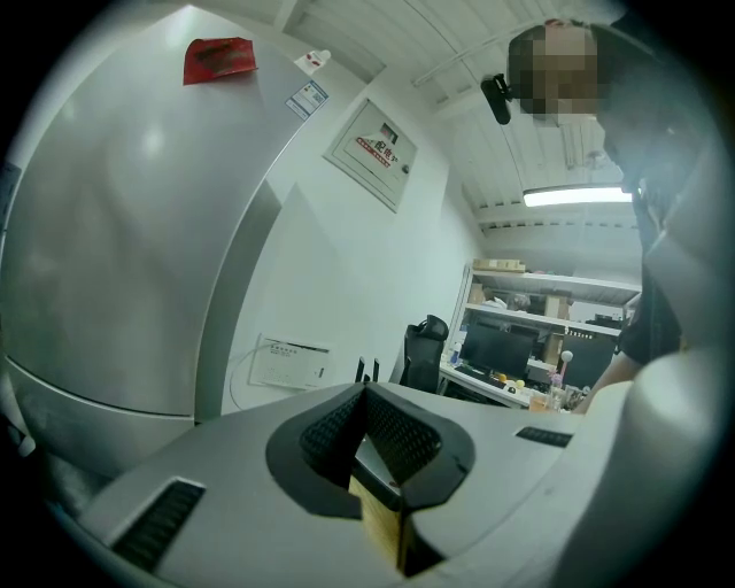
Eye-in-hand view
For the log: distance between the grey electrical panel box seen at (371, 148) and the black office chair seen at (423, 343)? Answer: 127.9 cm
